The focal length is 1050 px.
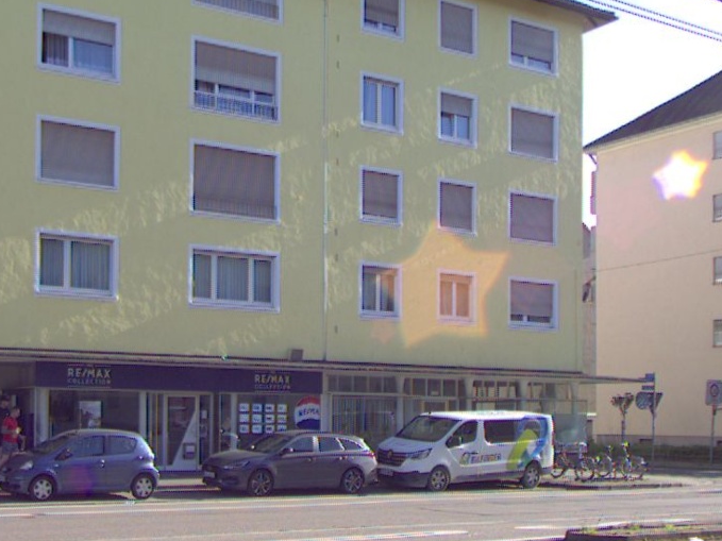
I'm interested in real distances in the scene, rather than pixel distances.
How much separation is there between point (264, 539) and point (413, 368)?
68.9 feet

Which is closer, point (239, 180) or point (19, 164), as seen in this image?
point (19, 164)

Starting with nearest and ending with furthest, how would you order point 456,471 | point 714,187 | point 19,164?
point 19,164 → point 456,471 → point 714,187

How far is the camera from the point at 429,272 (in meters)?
33.8

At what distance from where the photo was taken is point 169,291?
1114 inches

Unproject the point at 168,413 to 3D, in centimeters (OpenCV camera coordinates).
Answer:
(-627, 445, 3336)

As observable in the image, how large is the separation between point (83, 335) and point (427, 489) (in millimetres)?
9587

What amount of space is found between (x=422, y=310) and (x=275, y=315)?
5532 mm

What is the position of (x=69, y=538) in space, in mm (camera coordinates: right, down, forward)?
(-3840, 3383, 13232)

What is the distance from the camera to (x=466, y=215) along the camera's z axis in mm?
35162

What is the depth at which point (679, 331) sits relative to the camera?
52.2 metres

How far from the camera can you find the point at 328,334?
31295 millimetres

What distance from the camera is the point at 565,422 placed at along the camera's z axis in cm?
3709

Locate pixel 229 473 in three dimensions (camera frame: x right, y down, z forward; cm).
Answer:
(-304, 451, 2374)

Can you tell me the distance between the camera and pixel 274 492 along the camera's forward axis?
23.5 metres

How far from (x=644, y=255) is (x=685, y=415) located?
790 cm

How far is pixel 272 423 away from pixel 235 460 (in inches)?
341

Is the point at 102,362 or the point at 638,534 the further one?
the point at 102,362

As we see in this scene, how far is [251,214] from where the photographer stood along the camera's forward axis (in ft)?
98.7

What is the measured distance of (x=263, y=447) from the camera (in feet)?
80.0

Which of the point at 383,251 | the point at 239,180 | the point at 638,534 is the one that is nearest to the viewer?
the point at 638,534

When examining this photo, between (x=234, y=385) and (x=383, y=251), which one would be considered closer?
(x=234, y=385)

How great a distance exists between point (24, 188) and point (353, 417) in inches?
558
